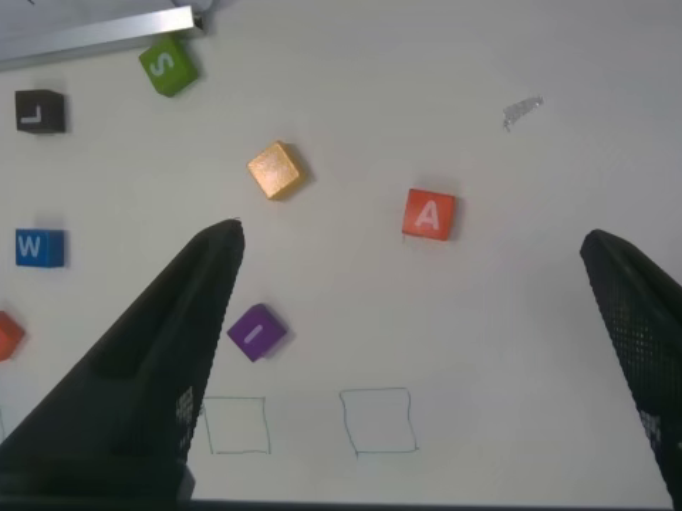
closer to camera (the spot at pixel x=289, y=402 vs the spot at pixel x=583, y=300): spot at pixel x=583, y=300
closer to camera (the spot at pixel x=88, y=229 vs the spot at pixel x=466, y=249): spot at pixel x=466, y=249
range to the spot at pixel x=485, y=36 (cm): 30
